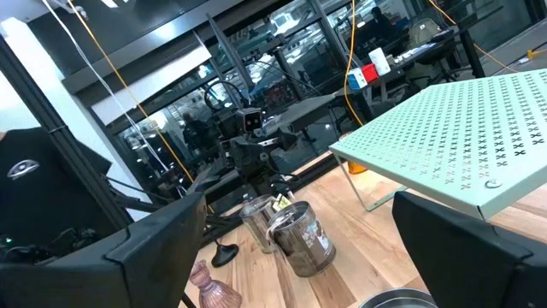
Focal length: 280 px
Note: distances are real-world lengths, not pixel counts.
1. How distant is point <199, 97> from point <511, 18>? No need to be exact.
The vector from point <511, 18> to point <199, 97> has a length of 388 centimetres.
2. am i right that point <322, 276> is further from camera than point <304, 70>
No.
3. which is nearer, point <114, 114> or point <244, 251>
For point <114, 114> versus point <244, 251>, closer to the camera is point <244, 251>.
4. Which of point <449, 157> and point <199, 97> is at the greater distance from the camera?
In terms of distance to the camera, between point <449, 157> and point <199, 97> the larger belongs to point <199, 97>.
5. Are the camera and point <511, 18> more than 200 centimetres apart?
Yes.
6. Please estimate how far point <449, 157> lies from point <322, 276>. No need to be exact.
Point <449, 157> and point <322, 276> sit about 25 centimetres from each other.
